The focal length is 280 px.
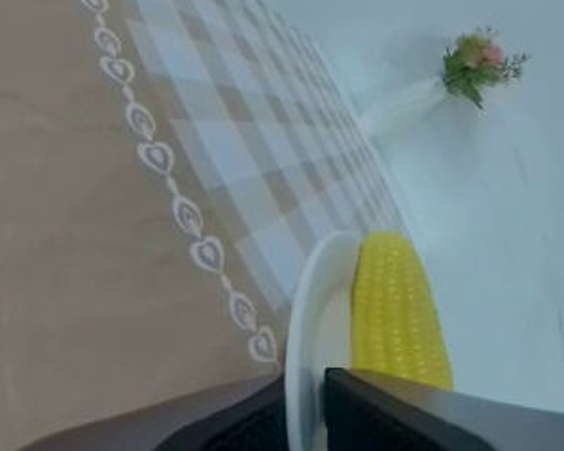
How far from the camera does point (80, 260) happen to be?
0.081m

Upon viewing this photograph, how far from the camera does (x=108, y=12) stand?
12.4 cm

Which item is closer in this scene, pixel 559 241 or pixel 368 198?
pixel 368 198

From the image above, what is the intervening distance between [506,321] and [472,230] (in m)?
0.300

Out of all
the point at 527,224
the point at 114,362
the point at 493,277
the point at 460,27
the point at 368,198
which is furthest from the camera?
the point at 493,277

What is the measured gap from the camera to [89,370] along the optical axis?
70 mm

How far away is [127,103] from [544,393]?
3.974 ft

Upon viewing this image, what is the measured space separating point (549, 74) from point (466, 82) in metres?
0.225

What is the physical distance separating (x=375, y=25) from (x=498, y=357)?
98.5 centimetres

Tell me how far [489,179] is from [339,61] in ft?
1.520

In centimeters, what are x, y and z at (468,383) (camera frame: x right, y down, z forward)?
(59.6, 51.9, 74.1)

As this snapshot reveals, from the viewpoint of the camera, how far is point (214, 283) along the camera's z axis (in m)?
0.122

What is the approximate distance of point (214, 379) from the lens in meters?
0.101

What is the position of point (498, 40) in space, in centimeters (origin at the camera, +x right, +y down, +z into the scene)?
(47.1, -41.6, 46.4)

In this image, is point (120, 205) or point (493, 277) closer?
point (120, 205)

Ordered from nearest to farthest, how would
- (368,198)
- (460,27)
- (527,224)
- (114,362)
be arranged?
(114,362) → (368,198) → (460,27) → (527,224)

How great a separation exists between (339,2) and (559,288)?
93.5 cm

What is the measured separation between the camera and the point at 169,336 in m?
0.095

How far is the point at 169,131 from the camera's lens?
0.134 metres

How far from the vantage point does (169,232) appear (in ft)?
0.372

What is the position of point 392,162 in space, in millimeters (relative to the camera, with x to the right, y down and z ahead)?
(273, -159, 665)

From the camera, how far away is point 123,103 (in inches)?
4.58

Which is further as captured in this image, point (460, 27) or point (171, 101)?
point (460, 27)
